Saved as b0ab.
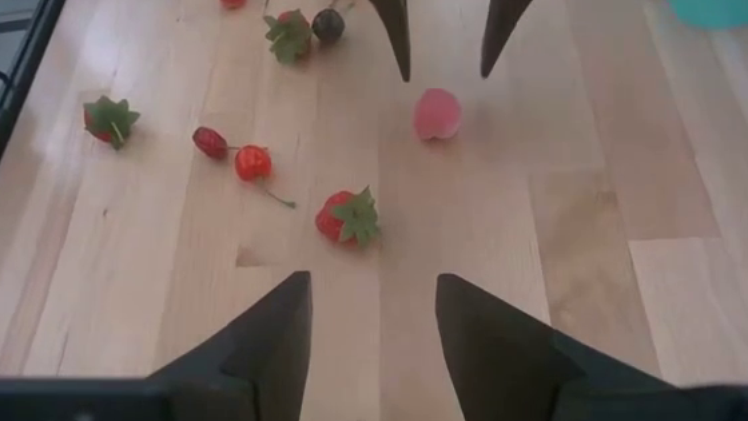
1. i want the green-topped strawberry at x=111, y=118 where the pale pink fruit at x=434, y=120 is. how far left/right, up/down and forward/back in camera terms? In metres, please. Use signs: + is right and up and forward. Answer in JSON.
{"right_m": 0.235, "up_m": -0.016, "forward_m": -0.052}
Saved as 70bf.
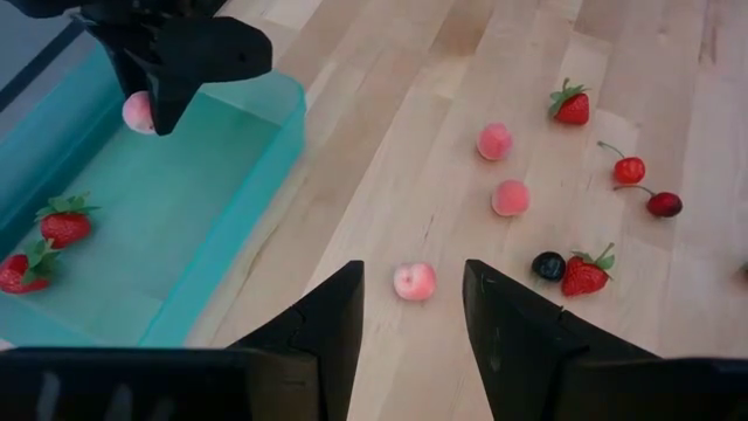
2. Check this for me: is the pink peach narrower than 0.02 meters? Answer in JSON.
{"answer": false}
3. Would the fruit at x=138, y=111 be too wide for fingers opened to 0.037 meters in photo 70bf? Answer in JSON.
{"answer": false}
